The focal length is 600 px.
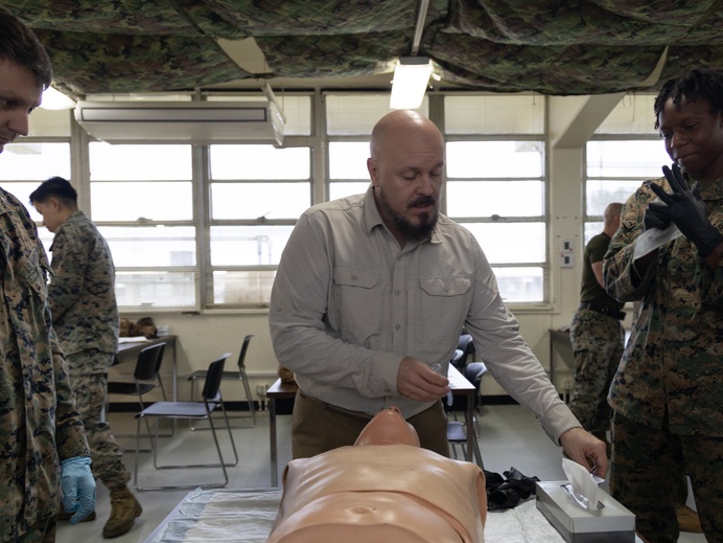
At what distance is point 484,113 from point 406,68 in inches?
127

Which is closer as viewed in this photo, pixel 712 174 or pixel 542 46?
pixel 712 174

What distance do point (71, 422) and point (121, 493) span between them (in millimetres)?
2068

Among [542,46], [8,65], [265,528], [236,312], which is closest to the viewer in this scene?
[8,65]

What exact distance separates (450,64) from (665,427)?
2220mm

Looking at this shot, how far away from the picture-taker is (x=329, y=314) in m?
1.63

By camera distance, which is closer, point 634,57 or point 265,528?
point 265,528

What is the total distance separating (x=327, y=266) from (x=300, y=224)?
0.16m

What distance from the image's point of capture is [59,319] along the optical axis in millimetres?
3398

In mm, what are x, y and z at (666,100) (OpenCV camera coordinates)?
(897, -502, 1709)

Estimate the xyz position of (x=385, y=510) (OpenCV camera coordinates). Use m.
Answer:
(0.03, 0.34, 0.85)

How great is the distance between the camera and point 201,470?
4.27 metres

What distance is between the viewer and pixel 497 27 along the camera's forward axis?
2493 millimetres

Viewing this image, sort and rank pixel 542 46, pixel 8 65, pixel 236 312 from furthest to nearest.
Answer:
pixel 236 312, pixel 542 46, pixel 8 65

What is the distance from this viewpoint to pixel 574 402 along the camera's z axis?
3.89m

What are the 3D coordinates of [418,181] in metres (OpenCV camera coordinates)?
(0.15, -0.23, 1.53)

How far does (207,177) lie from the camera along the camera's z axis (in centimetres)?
628

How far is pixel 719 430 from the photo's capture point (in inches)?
60.0

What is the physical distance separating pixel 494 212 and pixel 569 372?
184cm

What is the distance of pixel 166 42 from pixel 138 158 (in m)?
3.58

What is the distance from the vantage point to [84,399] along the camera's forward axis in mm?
3369

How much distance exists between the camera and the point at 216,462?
14.4 ft

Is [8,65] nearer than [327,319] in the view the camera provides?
Yes
